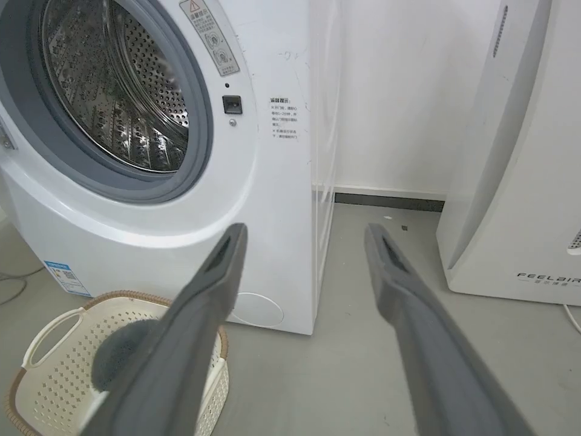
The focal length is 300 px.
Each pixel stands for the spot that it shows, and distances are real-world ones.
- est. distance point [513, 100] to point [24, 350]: 1062 mm.
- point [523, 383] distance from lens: 527 mm.
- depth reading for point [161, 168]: 594 mm.
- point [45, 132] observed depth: 480 mm.
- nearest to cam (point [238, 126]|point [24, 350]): Point [238, 126].
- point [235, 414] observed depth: 524 mm.
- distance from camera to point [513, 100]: 439 mm.
